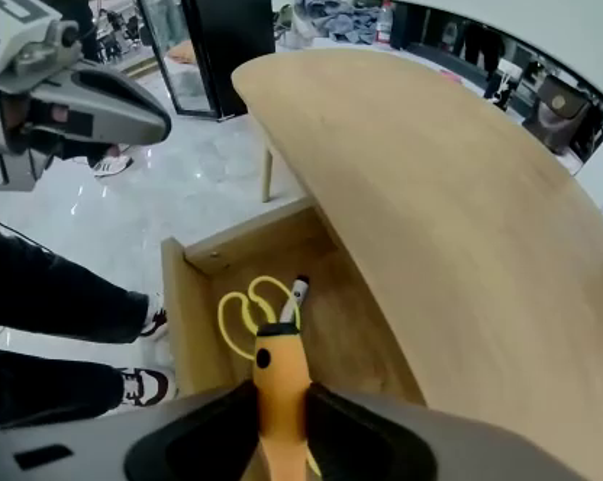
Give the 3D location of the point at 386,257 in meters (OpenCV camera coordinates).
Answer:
(0.059, 0.011, 0.148)

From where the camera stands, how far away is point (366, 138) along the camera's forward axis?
23.4cm

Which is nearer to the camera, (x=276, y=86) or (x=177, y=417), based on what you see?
(x=177, y=417)

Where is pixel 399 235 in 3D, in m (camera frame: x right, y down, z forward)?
(0.073, -0.005, 0.159)

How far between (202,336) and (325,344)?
127 millimetres

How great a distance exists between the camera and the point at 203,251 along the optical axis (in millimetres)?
218

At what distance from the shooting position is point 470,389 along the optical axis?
96 millimetres

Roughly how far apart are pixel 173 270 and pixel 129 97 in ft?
0.510

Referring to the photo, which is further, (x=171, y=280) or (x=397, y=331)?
(x=171, y=280)

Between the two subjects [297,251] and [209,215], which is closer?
[297,251]

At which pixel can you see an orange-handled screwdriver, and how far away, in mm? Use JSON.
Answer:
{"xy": [277, 412], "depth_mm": 88}

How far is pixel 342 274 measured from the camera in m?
0.260

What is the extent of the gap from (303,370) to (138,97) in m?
0.234

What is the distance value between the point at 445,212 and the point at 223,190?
0.834 m

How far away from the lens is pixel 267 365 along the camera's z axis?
0.323 feet

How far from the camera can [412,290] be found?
0.439 feet

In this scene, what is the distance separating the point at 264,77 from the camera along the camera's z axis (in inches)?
14.59

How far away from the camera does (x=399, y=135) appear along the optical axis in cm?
24.1
